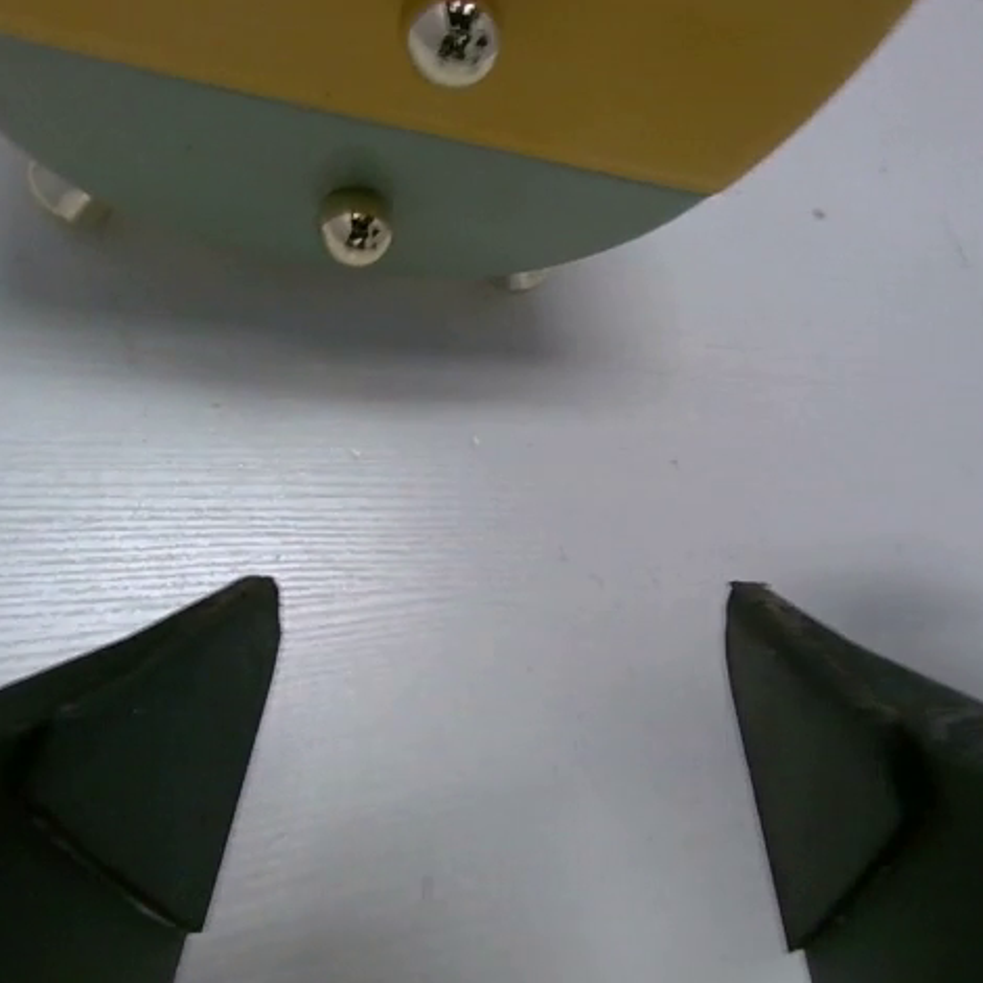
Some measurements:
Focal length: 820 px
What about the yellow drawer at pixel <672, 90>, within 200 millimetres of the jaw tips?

yep

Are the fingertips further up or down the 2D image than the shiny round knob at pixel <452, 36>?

down

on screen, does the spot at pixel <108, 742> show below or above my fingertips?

below

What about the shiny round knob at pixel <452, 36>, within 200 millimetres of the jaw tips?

yep

